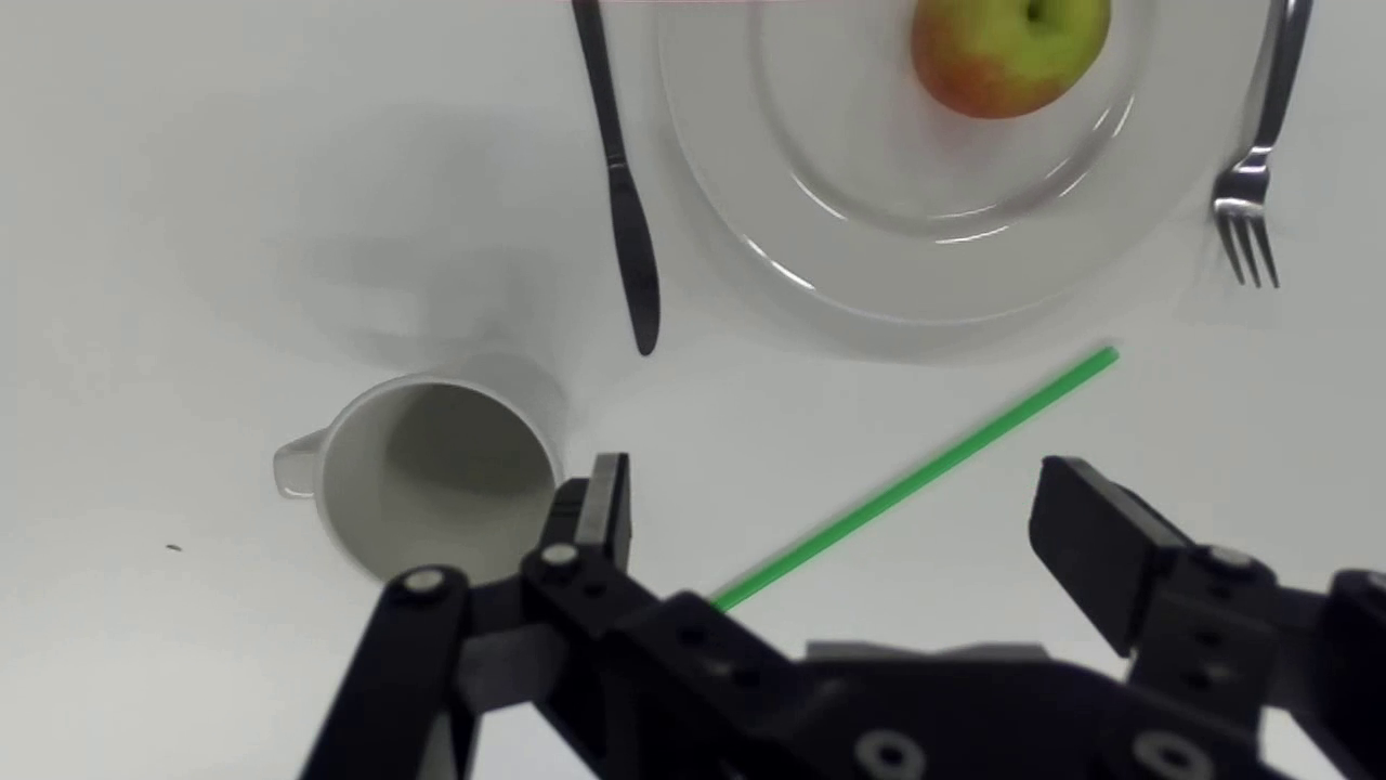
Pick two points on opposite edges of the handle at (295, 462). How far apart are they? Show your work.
Actual size ≈ 2.9 cm
Opposite edges: (289, 497), (301, 437)
Size in pixels = √((301 − 289)² + (497 − 437)²) = 61 px
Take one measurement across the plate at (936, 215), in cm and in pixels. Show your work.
Actual size ≈ 23.6 cm
Opposite edges: (689, 161), (1217, 161)
Size in pixels = 1217 − 689 = 528 px
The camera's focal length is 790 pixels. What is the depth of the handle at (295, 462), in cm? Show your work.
Distance from the camera = focal length × actual size / size in pixels = 790 × 2.9 / 61 = 37.6 cm
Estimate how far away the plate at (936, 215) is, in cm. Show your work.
Distance from the camera = focal length × actual size / size in pixels = 790 × 23.6 / 528 = 35.3 cm
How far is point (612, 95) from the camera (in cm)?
34.5
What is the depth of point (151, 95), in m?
0.341
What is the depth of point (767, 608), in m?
0.414
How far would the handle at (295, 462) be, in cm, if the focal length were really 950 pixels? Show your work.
Distance from the camera = focal length × actual size / size in pixels = 950 × 2.9 / 61 = 45.2 cm
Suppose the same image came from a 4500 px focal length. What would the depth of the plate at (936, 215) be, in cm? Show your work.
Distance from the camera = focal length × actual size / size in pixels = 4500 × 23.6 / 528 = 201.1 cm
